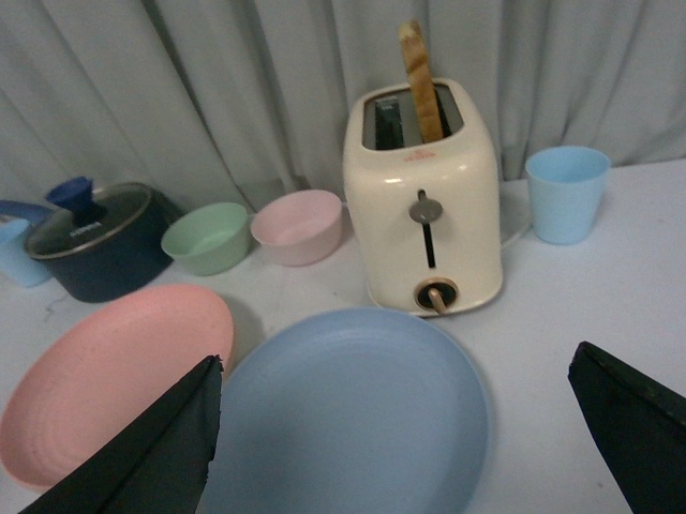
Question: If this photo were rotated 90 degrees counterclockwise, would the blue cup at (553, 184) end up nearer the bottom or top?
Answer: Top

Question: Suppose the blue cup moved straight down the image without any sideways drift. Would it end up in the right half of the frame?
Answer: Yes

